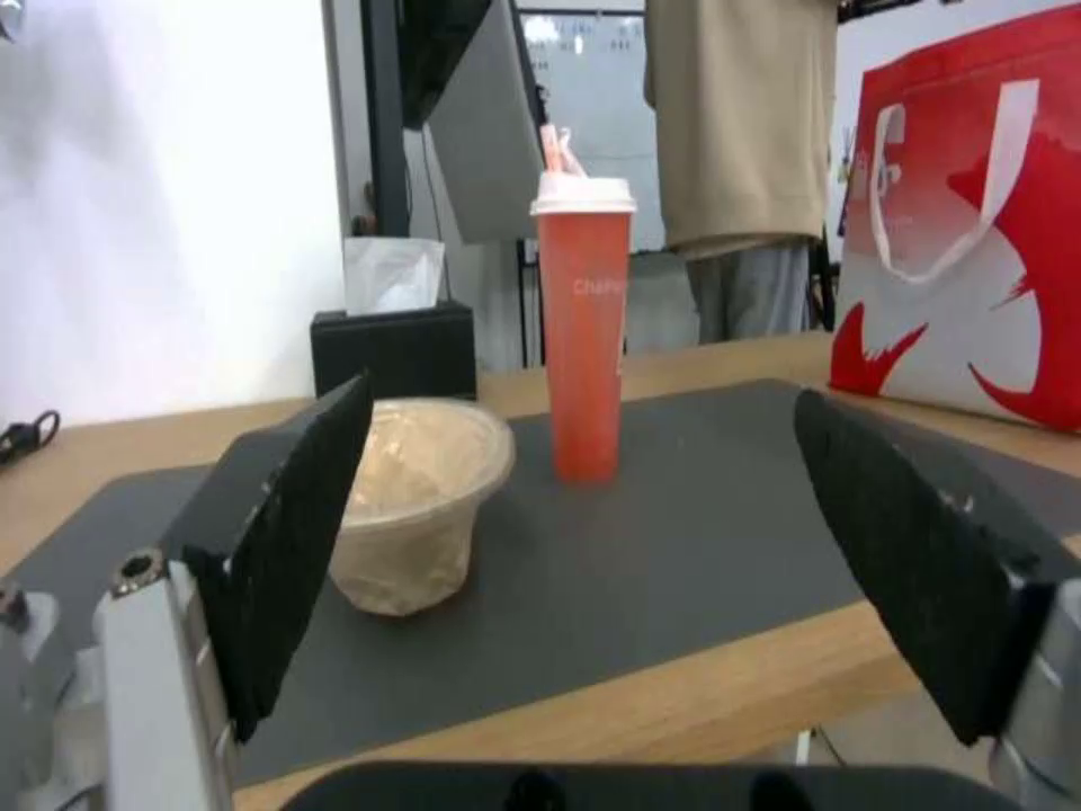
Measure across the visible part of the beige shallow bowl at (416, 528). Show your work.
Physical size ≈ 14.5 cm
Endpoints: (392, 614), (453, 401)
Size in the image = sqrt((453 - 392)^2 + (614 - 401)^2) = 222 px
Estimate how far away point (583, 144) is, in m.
2.86
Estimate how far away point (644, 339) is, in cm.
312.2
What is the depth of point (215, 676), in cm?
7.9
